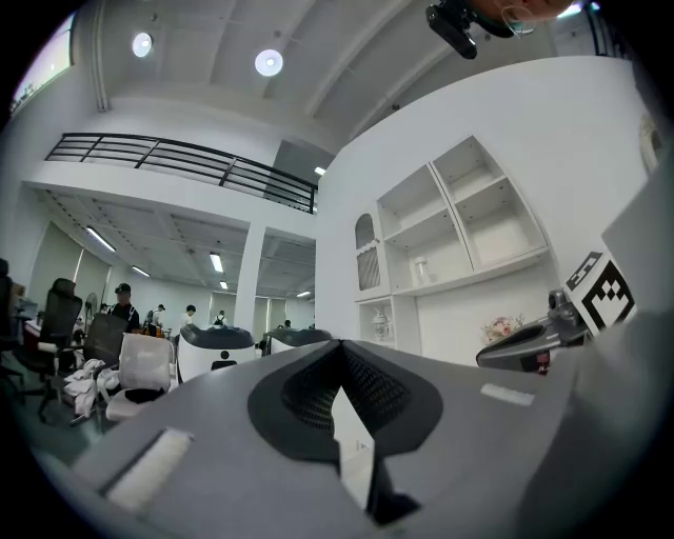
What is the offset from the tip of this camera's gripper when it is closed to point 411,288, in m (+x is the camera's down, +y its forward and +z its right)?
(0.051, 0.591, 0.332)

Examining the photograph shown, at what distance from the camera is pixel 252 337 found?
3.376ft

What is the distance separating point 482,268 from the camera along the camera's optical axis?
455mm

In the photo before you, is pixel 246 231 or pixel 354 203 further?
pixel 246 231

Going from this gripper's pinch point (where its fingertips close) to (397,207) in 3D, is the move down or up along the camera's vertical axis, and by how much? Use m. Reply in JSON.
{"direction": "up", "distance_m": 0.469}

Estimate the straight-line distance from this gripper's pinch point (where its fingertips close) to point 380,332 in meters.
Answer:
0.84

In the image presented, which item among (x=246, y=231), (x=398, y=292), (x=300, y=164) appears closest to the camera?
(x=398, y=292)

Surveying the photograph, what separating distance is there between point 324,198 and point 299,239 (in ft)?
2.51

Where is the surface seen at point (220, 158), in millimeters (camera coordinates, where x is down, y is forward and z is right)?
(-1758, 1920, -1906)

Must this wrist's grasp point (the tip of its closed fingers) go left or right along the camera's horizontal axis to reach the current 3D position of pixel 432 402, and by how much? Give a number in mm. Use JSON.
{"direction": "right", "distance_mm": 25}

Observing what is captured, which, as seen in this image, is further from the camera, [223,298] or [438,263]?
[223,298]

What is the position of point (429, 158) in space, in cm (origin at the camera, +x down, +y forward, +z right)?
(-80.3, 94.6, 67.0)

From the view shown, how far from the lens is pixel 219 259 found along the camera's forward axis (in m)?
2.59

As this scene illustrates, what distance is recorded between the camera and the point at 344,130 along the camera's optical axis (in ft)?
12.27

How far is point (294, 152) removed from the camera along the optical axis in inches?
131.14

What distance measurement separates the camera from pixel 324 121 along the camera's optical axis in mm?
3484

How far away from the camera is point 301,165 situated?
3732mm

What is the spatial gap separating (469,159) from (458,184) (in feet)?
0.54

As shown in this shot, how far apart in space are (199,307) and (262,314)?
2.21 meters

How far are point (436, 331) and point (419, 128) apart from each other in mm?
1581

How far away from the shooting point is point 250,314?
1535 millimetres

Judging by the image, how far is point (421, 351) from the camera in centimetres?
80.0

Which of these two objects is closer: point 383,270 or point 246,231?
point 383,270

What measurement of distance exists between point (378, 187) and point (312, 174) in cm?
343.4

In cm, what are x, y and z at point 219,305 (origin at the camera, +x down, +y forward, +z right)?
(134.1, 461.4, -406.1)

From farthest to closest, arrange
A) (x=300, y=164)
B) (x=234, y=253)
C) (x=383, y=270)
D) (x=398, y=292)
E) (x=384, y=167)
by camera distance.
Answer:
(x=300, y=164), (x=234, y=253), (x=384, y=167), (x=383, y=270), (x=398, y=292)

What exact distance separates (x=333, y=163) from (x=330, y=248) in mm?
1584
